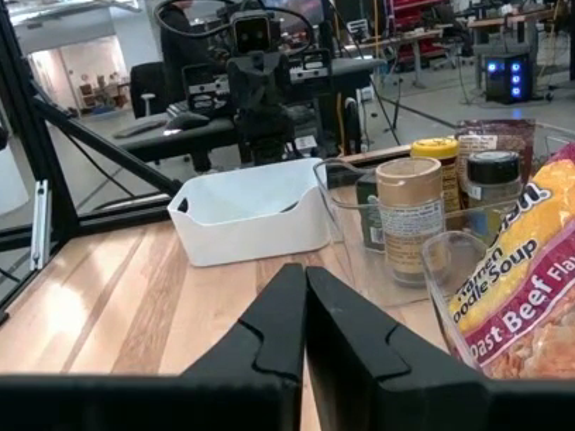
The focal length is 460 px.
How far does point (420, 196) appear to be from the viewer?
1.346 ft

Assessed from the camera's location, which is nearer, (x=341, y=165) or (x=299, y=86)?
(x=299, y=86)

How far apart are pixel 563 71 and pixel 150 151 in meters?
5.273

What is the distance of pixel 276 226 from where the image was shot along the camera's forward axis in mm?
543

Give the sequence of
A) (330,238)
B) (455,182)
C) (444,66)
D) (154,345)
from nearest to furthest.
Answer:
(154,345)
(455,182)
(330,238)
(444,66)

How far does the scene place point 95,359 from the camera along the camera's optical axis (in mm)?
422

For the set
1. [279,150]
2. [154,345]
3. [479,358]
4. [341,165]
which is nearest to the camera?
[479,358]

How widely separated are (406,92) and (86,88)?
145.55 inches

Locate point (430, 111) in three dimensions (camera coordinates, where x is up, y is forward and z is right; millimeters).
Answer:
(1072, 4781, 1471)

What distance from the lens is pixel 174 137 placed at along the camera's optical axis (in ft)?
3.849

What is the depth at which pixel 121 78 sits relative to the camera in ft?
15.856

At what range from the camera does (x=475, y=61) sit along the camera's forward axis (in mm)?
5118

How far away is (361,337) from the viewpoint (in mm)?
71

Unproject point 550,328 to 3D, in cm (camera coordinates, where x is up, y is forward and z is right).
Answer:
(-4.5, 18.8, 10.5)

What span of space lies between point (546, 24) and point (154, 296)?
220.37 inches

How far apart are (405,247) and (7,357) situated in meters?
0.411

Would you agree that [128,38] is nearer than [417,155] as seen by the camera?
No

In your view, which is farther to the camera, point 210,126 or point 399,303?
point 210,126

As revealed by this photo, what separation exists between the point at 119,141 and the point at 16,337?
0.817 m

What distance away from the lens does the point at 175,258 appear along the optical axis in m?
0.608

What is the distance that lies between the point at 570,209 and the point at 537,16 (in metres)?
5.439

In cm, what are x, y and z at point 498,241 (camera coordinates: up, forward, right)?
(-1.3, 24.1, 10.8)

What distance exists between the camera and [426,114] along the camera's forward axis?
4.679m
